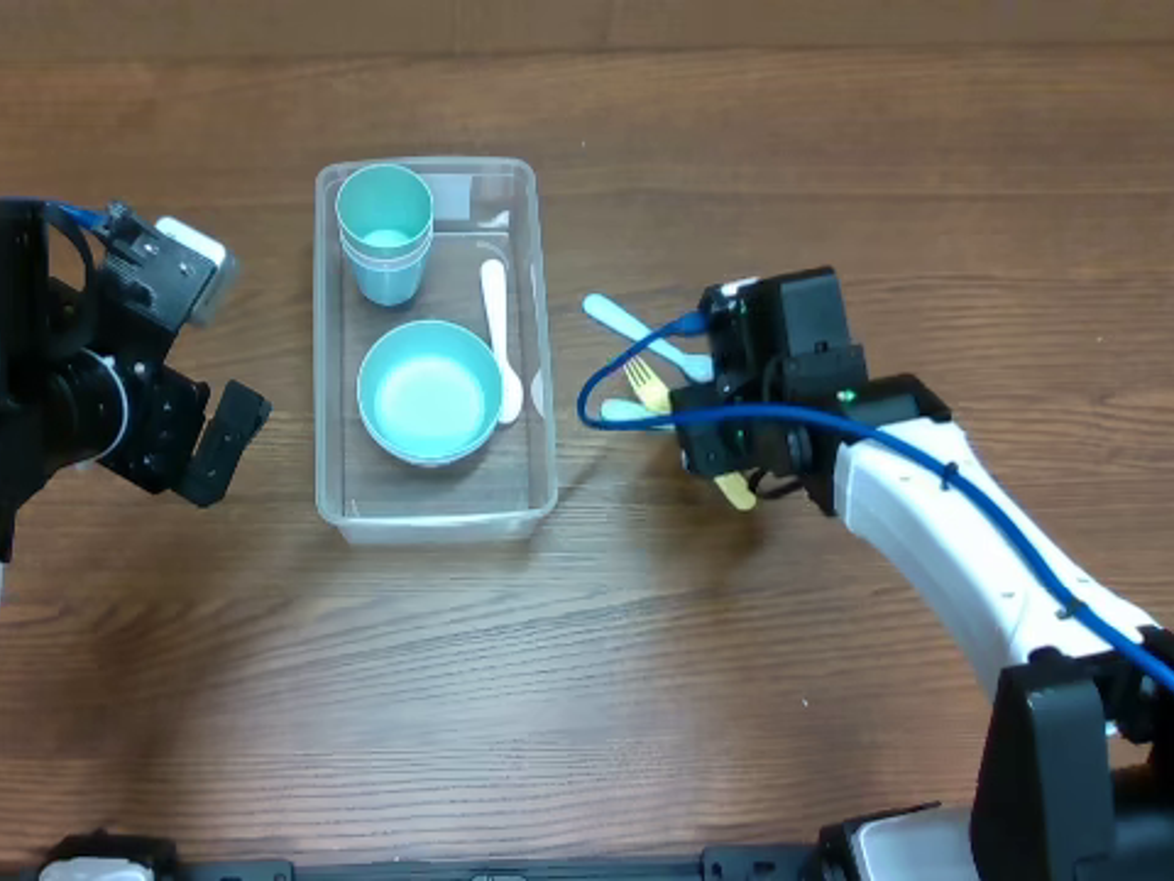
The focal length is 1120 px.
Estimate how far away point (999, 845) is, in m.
0.47
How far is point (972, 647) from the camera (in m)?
0.51
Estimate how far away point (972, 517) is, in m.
0.53
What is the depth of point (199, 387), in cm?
55.7
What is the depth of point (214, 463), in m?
0.58
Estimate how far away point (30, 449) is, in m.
0.45
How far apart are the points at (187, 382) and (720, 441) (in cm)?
40.2
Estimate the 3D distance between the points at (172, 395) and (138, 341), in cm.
4.4
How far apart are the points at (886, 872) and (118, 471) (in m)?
0.49
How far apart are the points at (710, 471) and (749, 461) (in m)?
0.03
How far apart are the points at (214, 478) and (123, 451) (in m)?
0.05
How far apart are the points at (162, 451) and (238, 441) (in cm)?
3.8
